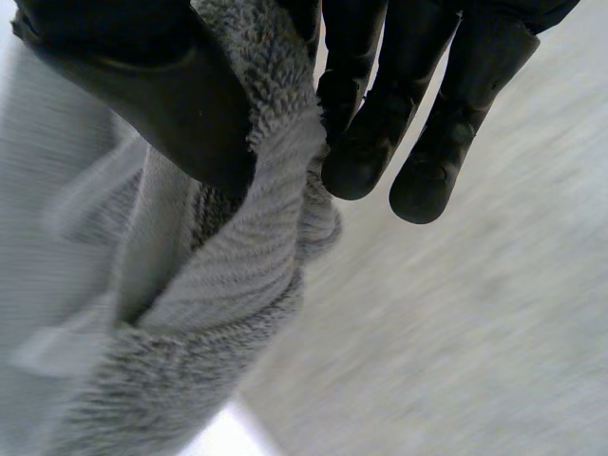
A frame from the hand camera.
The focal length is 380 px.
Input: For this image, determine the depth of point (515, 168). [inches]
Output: It's 21.1 in away.
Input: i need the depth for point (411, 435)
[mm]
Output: Close to 487 mm.
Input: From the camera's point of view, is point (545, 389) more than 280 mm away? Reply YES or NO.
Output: YES
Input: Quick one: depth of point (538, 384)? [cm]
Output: Around 45.2 cm.
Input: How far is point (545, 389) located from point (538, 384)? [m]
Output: About 0.009 m, straight-line.
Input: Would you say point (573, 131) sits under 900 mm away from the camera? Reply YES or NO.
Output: YES
